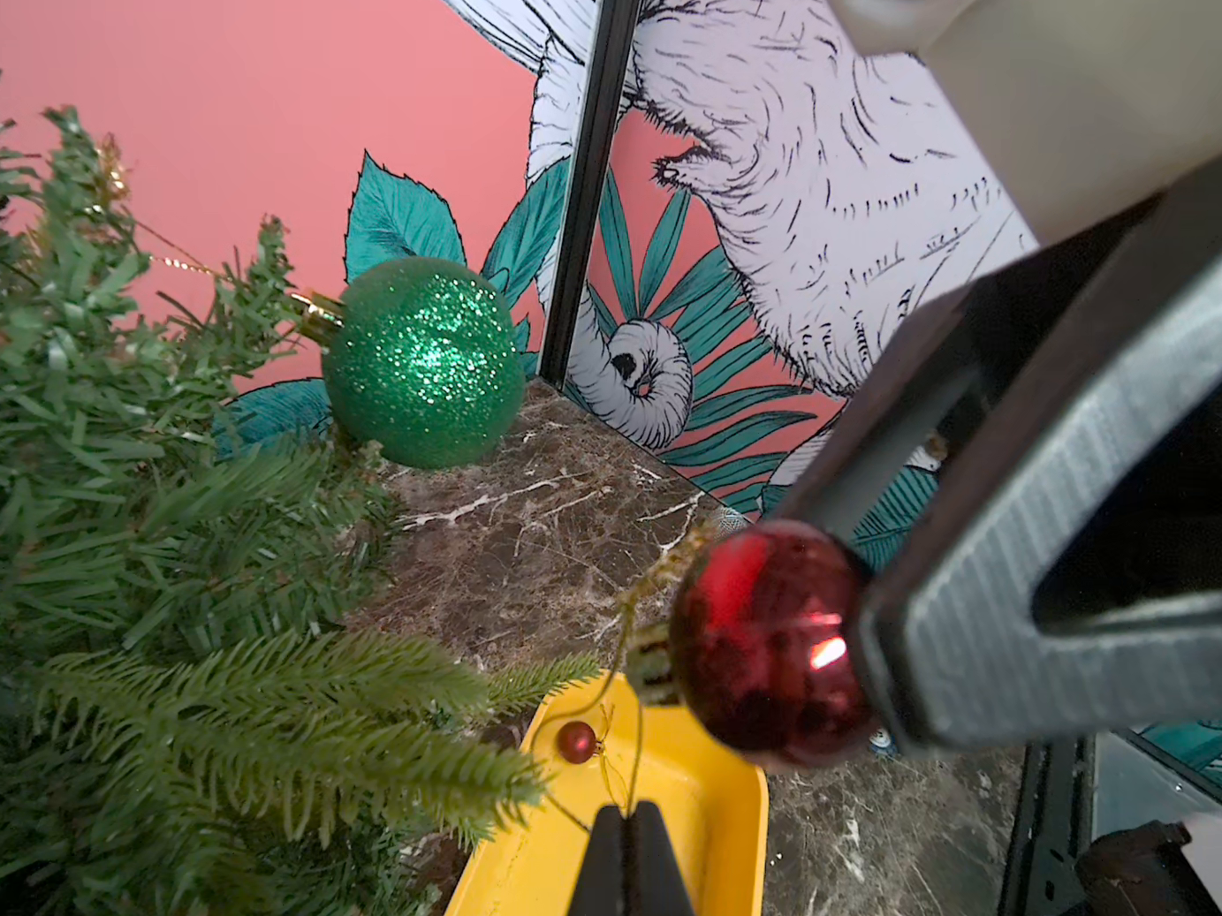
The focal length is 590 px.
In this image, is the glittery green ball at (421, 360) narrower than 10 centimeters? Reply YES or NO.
YES.
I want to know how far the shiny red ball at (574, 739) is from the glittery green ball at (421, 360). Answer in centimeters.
34.1 centimeters.
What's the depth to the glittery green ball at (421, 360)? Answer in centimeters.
15.8 centimeters.
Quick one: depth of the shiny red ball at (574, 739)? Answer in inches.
17.1 inches.
